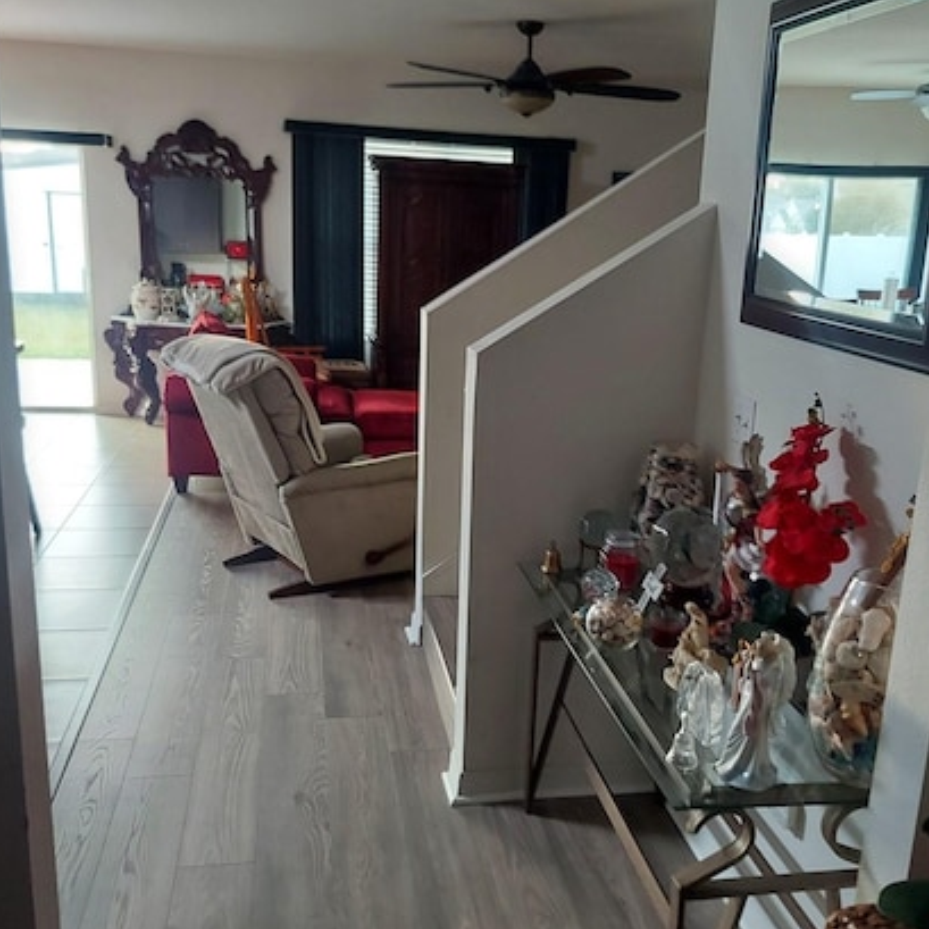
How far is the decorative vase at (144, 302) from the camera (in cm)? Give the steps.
Endpoints: (145, 277), (145, 321)
Actual span ≈ 28.7 cm
Span in the image = 321 - 277 = 44 px
Focal length ≈ 1000 px
Distance = focal length × actual span / span in the image = 1000 × 28.7 / 44 = 652.3 cm
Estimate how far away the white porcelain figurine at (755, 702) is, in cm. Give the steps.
Endpoints: (773, 631), (742, 790)
Actual span ≈ 24.5 cm
Span in the image = √((773 - 742)² + (790 - 631)²) = 162 px
Distance = focal length × actual span / span in the image = 1000 × 24.5 / 162 = 151.2 cm
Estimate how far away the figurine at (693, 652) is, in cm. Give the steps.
Endpoints: (702, 610), (673, 691)
Actual span ≈ 15.2 cm
Span in the image = √((702 - 673)² + (691 - 610)²) = 86 px
Distance = focal length × actual span / span in the image = 1000 × 15.2 / 86 = 176.7 cm
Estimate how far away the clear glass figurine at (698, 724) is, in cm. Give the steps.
Endpoints: (702, 663), (686, 774)
Actual span ≈ 18.0 cm
Span in the image = √((702 - 686)² + (774 - 663)²) = 112 px
Distance = focal length × actual span / span in the image = 1000 × 18.0 / 112 = 160.7 cm
